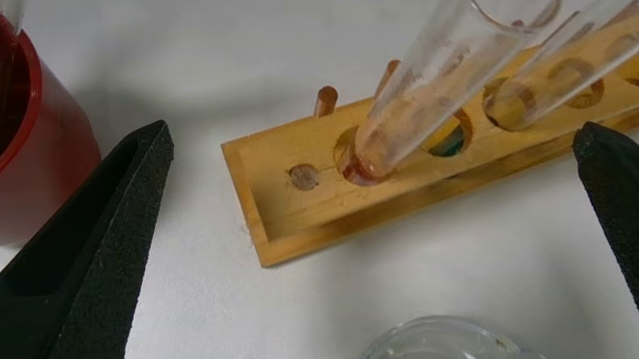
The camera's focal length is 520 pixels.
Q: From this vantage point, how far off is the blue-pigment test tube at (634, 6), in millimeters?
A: 120mm.
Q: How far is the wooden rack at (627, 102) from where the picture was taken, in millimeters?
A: 202mm.
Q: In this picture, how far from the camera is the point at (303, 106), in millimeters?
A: 280mm.
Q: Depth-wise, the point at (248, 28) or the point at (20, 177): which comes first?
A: The point at (20, 177).
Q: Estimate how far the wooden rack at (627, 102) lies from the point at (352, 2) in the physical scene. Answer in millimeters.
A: 159mm.
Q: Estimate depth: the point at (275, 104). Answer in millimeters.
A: 279mm.
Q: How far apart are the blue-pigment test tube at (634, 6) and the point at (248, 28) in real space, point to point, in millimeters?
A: 210mm.
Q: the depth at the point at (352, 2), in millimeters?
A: 300mm.
